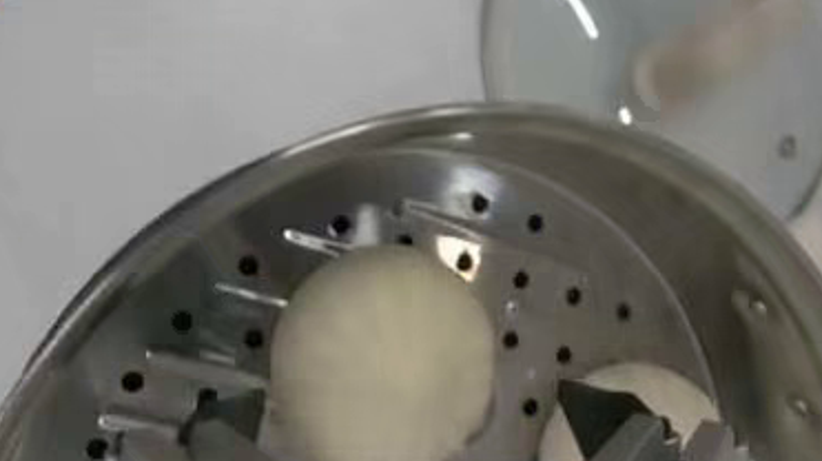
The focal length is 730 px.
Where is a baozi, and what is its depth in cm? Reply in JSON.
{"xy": [382, 355], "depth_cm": 22.1}
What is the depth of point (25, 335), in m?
0.359
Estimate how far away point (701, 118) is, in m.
0.484
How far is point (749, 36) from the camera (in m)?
0.430
